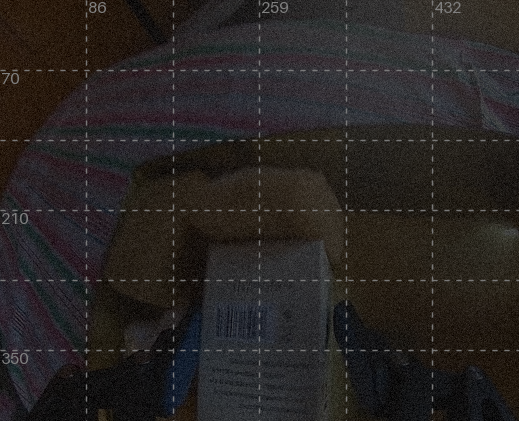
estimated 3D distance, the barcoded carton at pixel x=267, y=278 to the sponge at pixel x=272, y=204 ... 2.9 cm
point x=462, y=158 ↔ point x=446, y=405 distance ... 12.6 cm
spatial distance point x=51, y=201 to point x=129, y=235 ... 29.2 cm
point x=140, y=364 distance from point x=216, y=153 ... 11.5 cm
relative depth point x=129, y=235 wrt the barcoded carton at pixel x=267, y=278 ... 3.5 cm
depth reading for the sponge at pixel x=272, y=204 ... 10.1 cm
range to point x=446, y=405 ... 5.1 cm
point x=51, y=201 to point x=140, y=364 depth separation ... 24.0 cm
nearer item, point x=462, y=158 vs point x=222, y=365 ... Point x=222, y=365
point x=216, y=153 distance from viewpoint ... 15.0 cm
